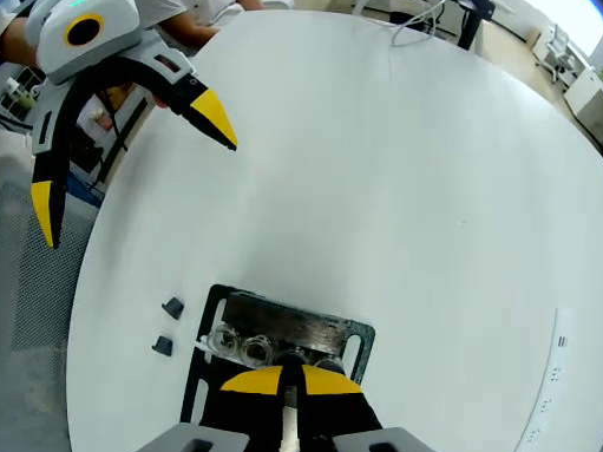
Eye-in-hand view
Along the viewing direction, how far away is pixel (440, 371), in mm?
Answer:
around 167 mm
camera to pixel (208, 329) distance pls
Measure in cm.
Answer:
around 18.3 cm
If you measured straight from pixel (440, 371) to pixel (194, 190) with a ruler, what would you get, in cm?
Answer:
around 28.7 cm
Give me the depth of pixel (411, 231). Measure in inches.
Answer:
around 8.2 in
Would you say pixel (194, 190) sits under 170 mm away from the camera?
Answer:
no
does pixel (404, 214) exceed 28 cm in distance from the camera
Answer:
no
